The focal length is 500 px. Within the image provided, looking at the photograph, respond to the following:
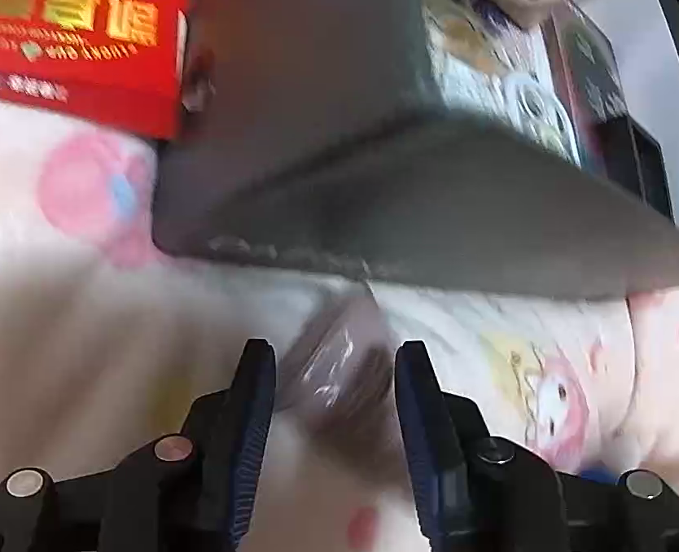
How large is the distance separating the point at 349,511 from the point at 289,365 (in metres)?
0.06

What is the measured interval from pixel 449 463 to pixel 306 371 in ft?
0.25

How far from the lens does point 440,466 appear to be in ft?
0.28

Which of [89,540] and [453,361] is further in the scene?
[453,361]

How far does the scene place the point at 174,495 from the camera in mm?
75

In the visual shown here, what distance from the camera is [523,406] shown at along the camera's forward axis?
22.1cm

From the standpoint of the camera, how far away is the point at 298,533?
0.15 metres

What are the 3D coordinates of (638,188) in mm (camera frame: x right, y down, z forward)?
(186, -50, 268)

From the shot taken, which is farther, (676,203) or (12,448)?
(676,203)

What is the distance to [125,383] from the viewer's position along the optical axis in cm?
12.5

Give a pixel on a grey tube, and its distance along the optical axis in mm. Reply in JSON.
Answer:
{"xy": [343, 390], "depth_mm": 155}

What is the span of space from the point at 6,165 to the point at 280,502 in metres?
0.13

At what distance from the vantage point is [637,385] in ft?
1.07

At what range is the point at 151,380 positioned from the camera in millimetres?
129

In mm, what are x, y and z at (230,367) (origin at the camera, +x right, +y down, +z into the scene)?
(-32, 27, 145)

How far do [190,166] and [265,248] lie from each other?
30 millimetres

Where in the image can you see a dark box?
[335, 154]

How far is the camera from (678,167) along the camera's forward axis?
0.30m

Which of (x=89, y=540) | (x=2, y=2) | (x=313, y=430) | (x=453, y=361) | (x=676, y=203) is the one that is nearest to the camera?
(x=89, y=540)
